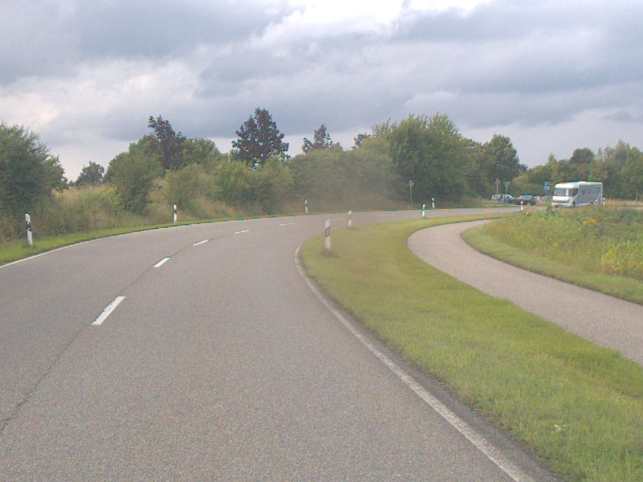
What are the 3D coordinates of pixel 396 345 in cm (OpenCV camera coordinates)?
(83, 111, 1222)

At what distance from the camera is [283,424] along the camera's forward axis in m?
7.77

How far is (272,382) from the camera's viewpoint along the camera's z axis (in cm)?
958

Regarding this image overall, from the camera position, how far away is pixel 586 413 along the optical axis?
8.08 meters

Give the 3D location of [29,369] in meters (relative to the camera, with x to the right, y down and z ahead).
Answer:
(-2.71, 1.15, 9.93)

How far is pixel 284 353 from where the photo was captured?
1164 centimetres

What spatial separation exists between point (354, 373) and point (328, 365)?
0.53m

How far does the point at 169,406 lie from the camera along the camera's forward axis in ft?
27.4

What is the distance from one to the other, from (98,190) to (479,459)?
58.1 m

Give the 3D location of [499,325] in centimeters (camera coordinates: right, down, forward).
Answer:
(253, 114, 1583)

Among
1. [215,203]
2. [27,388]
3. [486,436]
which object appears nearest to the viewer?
[486,436]

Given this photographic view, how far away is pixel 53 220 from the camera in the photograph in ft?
133

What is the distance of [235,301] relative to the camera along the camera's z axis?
56.6 feet

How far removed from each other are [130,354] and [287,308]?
18.1 ft

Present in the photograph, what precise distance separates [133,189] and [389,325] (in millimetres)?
47521

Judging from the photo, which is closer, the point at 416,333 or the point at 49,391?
the point at 49,391

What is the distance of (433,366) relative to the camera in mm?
10468

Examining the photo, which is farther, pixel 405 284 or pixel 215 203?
pixel 215 203

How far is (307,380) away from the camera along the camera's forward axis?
9.85 metres

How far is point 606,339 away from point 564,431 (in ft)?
26.7

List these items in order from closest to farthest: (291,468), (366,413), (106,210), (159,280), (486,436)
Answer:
(291,468), (486,436), (366,413), (159,280), (106,210)

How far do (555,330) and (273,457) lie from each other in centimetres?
934

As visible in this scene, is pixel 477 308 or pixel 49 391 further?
pixel 477 308
